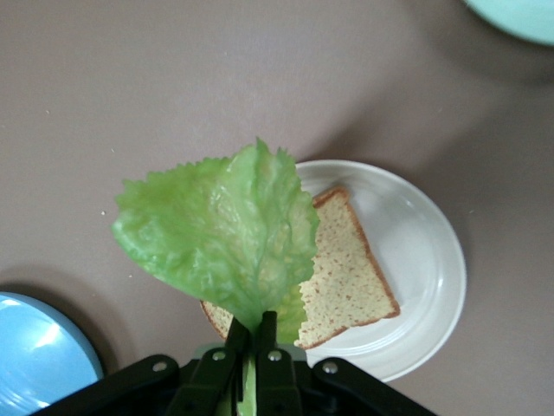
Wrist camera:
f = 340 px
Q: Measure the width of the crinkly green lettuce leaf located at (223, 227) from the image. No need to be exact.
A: 9cm.
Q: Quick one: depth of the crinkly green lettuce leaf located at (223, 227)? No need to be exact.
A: 14cm.
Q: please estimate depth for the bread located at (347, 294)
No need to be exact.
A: 26cm.
